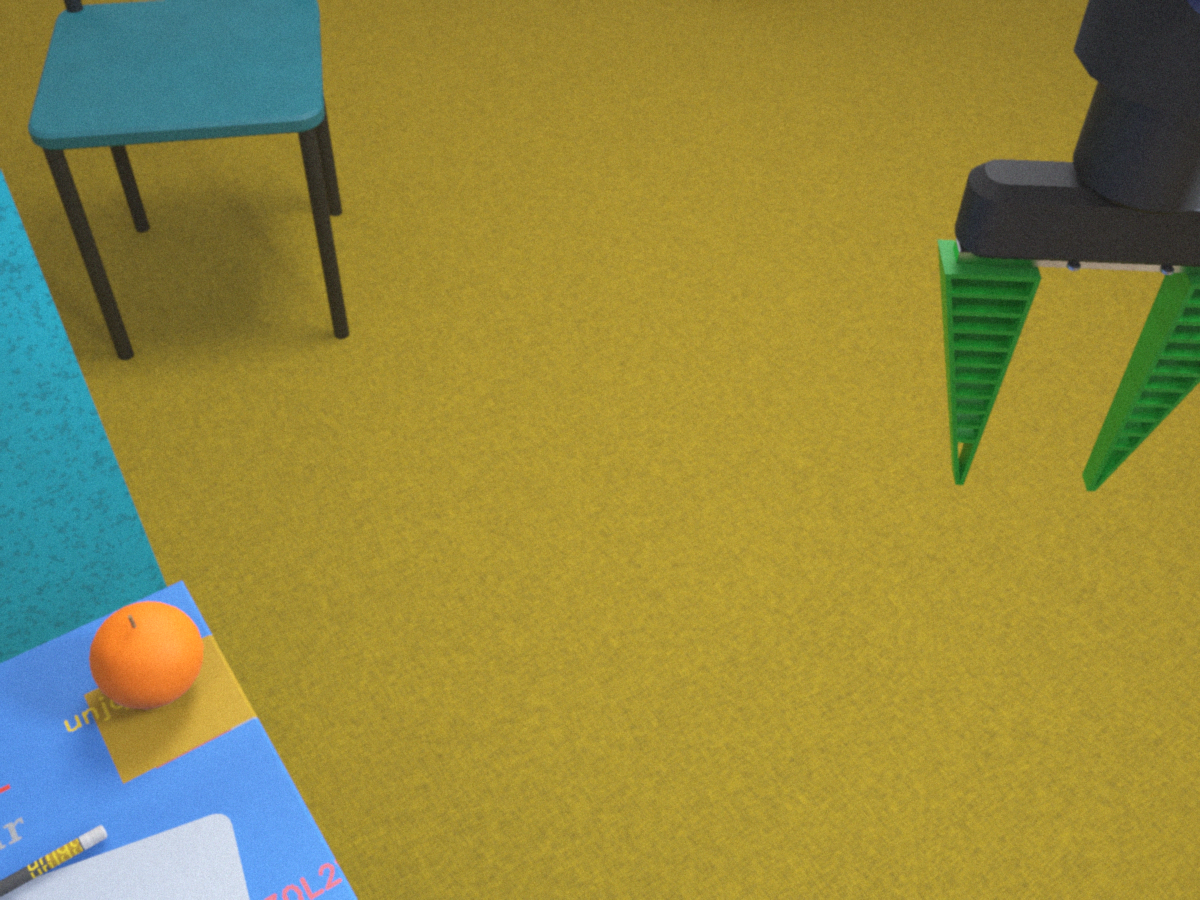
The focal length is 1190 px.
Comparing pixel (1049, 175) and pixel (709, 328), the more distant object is pixel (709, 328).
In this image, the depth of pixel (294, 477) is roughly one thousand nine hundred thirty-four millimetres.
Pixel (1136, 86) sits three hundred sixty-eight millimetres from the camera.
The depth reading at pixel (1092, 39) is three hundred seventy-nine millimetres.
